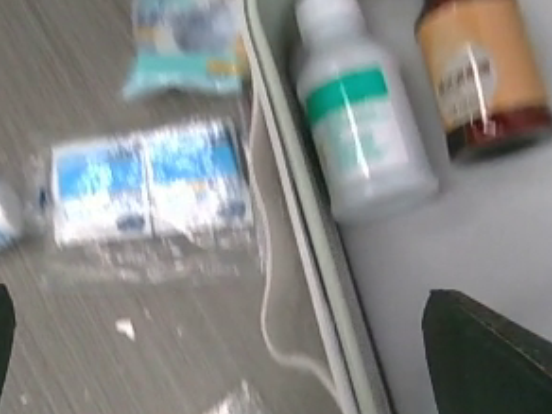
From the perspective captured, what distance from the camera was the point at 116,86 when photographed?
1.262 ft

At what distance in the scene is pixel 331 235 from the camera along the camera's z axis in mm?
313

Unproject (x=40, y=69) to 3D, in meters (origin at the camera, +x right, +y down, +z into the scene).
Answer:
(-0.127, -0.075, 0.394)

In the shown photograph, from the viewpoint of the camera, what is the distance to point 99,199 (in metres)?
0.364

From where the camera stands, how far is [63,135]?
38.4 cm

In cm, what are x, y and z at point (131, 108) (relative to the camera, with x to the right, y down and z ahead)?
(-7.5, -5.1, 38.1)

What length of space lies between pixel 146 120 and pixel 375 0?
12.7cm

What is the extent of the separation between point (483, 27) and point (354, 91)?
57mm

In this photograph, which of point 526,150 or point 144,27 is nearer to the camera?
point 526,150

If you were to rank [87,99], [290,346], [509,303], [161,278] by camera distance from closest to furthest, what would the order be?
[290,346], [509,303], [161,278], [87,99]

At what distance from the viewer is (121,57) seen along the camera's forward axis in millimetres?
387

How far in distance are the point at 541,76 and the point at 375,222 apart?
0.306 feet

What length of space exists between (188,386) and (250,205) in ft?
0.298

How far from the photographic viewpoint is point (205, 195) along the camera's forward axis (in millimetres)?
357

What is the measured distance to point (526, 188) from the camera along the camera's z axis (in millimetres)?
335

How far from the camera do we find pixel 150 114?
0.378 m

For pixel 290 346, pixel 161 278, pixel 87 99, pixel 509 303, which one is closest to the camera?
pixel 290 346

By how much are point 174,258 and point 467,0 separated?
175 millimetres

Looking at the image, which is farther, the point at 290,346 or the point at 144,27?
the point at 144,27

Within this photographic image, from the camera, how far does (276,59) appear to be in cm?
33.2

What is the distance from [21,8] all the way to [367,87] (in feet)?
0.691

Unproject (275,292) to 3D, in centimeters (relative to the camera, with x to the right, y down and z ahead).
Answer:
(-0.1, 3.4, 29.6)
